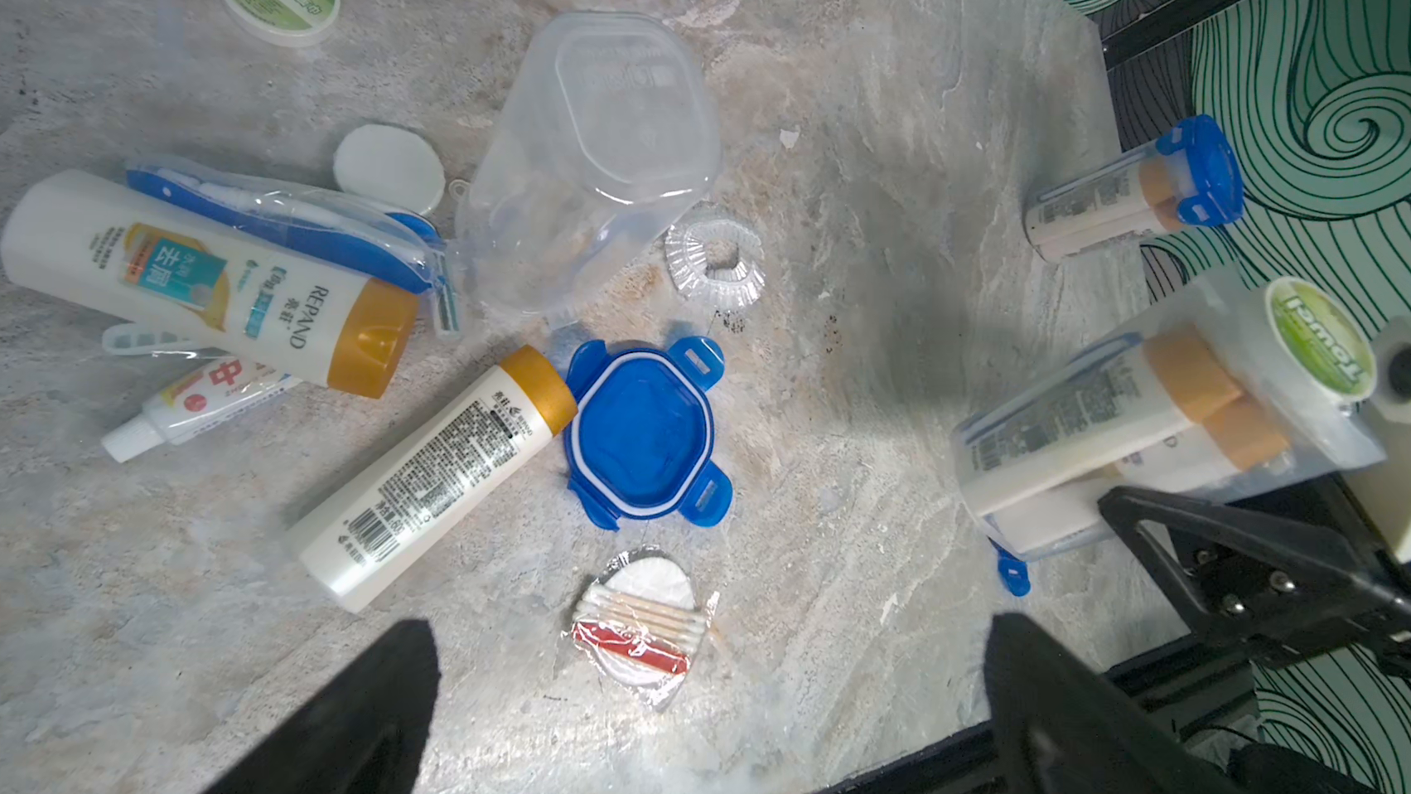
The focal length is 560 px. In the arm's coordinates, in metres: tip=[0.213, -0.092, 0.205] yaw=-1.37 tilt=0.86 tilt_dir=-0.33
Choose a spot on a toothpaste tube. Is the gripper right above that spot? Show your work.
Toothpaste tube: pixel (191, 404)
Spot straight below the gripper: (494, 530)
Gap right in the picture ≈ -0.115 m
Gap up in the picture ≈ 0.049 m
Picture right, in the arm's axes = (cos(yaw), sin(yaw)) = (cos(-1.37), sin(-1.37)) = (0.199, -0.980)
Picture up, in the arm's axes = (-sin(yaw), cos(yaw)) = (0.980, 0.199)
Move = gap right × picture right + gap up × picture up = -0.115 × (0.199, -0.980) + 0.049 × (0.980, 0.199) = (0.025, 0.122) m
New position = tip + move = (0.213, -0.092) + (0.025, 0.122) = (0.238, 0.030) m
Length of the move = √(0.025² + 0.122²) = 0.125 m
Lined up (within 0.02 m)? 0.125 ≥ 0.02, so no
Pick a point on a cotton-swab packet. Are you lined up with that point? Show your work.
Cotton-swab packet: pixel (640, 626)
Spot straight below the gripper: (494, 530)
Gap right in the picture ≈ 0.075 m
Gap up in the picture ≈ -0.048 m
Picture right, in the arm's axes = (cos(yaw), sin(yaw)) = (cos(-1.37), sin(-1.37)) = (0.199, -0.980)
Picture up, in the arm's axes = (-sin(yaw), cos(yaw)) = (0.980, 0.199)
Move = gap right × picture right + gap up × picture up = 0.075 × (0.199, -0.980) + (-0.048) × (0.980, 0.199) = (-0.032, -0.083) m
New position = tip + move = (0.213, -0.092) + (-0.032, -0.083) = (0.181, -0.175) m
Length of the move = √((-0.032)² + (-0.083)²) = 0.089 m
Lined up (within 0.02 m)? 0.089 ≥ 0.02, so no
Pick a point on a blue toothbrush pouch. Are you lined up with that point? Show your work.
Blue toothbrush pouch: pixel (285, 215)
Spot straight below the gripper: (494, 530)
Gap right in the picture ≈ -0.093 m
Gap up in the picture ≈ 0.114 m
Picture right, in the arm's axes = (cos(yaw), sin(yaw)) = (cos(-1.37), sin(-1.37)) = (0.199, -0.980)
Picture up, in the arm's axes = (-sin(yaw), cos(yaw)) = (0.980, 0.199)
Move = gap right × picture right + gap up × picture up = -0.093 × (0.199, -0.980) + 0.114 × (0.980, 0.199) = (0.093, 0.114) m
New position = tip + move = (0.213, -0.092) + (0.093, 0.114) = (0.306, 0.022) m
Length of the move = √(0.093² + 0.114²) = 0.147 m
Lined up (within 0.02 m)? 0.147 ≥ 0.02, so no
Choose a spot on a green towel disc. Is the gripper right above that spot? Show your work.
Green towel disc: pixel (1315, 340)
Spot straight below the gripper: (494, 530)
Gap right in the picture ≈ 0.235 m
Gap up in the picture ≈ 0.066 m
Picture right, in the arm's axes = (cos(yaw), sin(yaw)) = (cos(-1.37), sin(-1.37)) = (0.199, -0.980)
Picture up, in the arm's axes = (-sin(yaw), cos(yaw)) = (0.980, 0.199)
Move = gap right × picture right + gap up × picture up = 0.235 × (0.199, -0.980) + 0.066 × (0.980, 0.199) = (0.111, -0.217) m
New position = tip + move = (0.213, -0.092) + (0.111, -0.217) = (0.324, -0.309) m
Length of the move = √(0.111² + (-0.217)²) = 0.244 m
Lined up (within 0.02 m)? 0.244 ≥ 0.02, so no
